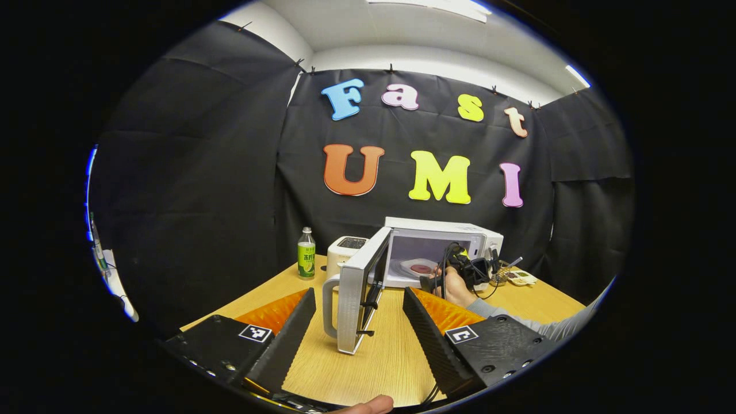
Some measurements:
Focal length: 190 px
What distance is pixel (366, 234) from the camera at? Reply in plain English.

Seen from the camera, pixel (366, 234) lies at a depth of 34.7 in.

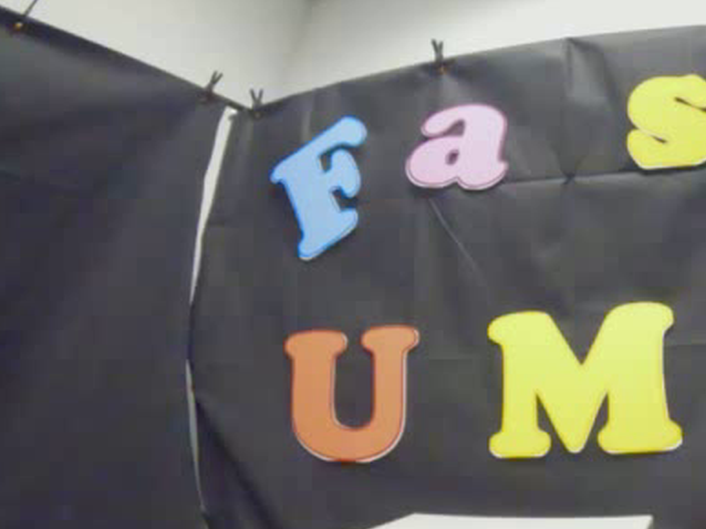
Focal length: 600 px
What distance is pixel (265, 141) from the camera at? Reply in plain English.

Seen from the camera, pixel (265, 141) lies at a depth of 57.6 in.

